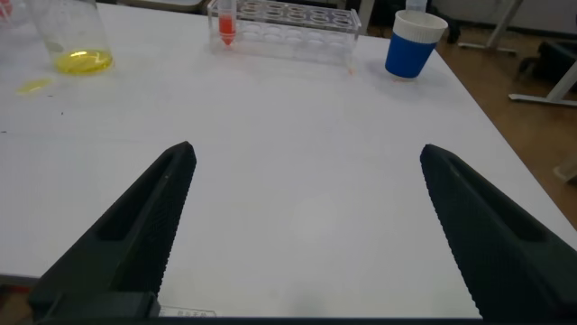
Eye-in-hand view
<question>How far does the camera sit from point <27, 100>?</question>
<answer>14.1in</answer>
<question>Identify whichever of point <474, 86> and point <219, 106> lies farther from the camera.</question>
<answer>point <474, 86></answer>
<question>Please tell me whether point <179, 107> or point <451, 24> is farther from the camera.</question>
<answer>point <451, 24></answer>
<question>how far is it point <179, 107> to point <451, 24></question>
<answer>121.1in</answer>
